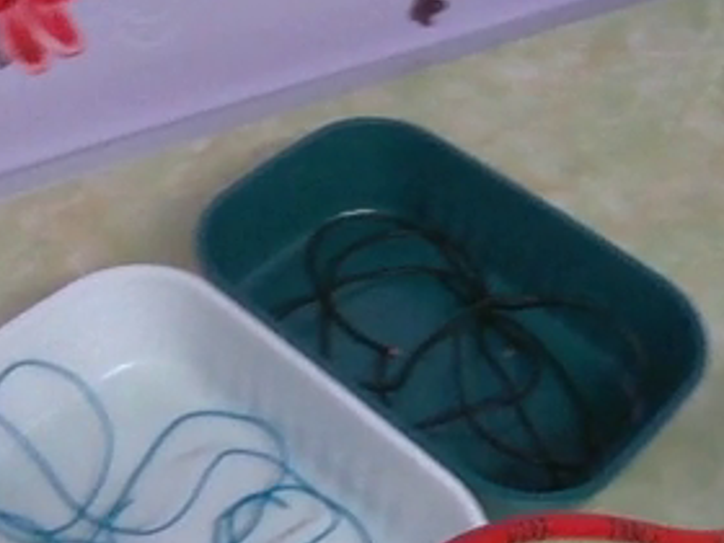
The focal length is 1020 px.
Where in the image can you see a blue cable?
(135, 495)

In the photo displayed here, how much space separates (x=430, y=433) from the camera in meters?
0.515

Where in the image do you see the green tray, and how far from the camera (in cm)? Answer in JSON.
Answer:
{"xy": [665, 391], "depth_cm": 50.6}

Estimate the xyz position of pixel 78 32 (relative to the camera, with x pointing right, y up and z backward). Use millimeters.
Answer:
(-169, 142, -611)

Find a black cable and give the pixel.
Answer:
(458, 327)

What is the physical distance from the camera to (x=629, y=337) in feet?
1.766

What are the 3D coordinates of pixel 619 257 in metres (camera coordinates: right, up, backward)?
(0.130, 0.006, -0.524)

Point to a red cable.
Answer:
(689, 539)

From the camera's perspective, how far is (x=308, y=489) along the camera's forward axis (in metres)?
0.484

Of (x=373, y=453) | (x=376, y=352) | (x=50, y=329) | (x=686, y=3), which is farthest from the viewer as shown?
(x=686, y=3)

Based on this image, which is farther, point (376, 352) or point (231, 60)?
point (231, 60)

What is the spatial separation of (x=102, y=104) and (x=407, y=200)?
209 millimetres

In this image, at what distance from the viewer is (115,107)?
2.162ft

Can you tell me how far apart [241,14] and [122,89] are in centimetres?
9.0

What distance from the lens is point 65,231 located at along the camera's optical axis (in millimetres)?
595

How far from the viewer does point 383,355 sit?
1.792 feet

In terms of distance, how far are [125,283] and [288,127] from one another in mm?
216

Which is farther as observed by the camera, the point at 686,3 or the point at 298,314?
the point at 686,3

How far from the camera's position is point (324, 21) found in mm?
708

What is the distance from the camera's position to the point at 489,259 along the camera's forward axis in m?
0.585

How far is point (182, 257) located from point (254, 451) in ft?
0.483
